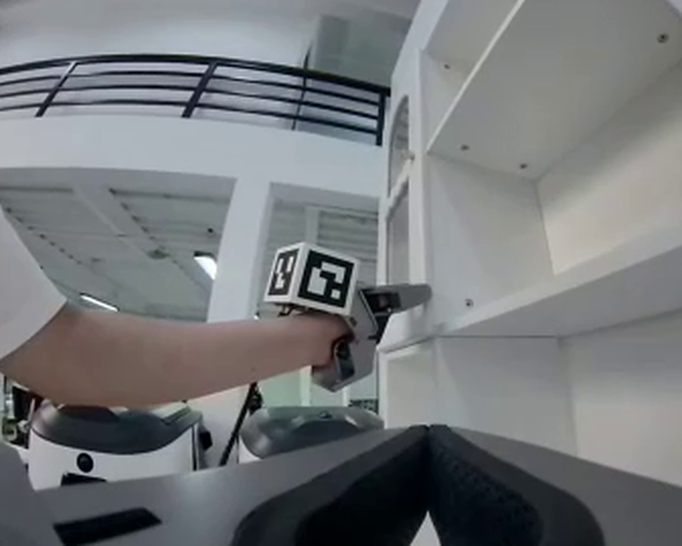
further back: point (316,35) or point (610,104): point (316,35)
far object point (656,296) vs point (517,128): point (517,128)
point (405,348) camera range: 20.5 inches
